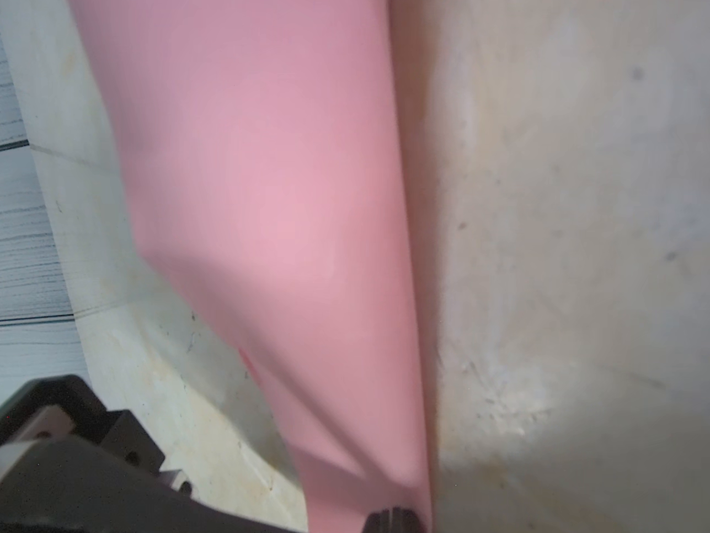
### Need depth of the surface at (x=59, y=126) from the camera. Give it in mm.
About 328 mm.

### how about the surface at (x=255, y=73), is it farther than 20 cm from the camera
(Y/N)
N

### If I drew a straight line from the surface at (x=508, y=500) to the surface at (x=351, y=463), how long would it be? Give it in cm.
4.4 cm or so.

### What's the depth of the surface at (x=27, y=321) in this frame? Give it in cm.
Its depth is about 54.8 cm.

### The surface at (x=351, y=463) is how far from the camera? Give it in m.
About 0.095 m from the camera.

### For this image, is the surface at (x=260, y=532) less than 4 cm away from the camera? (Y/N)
N

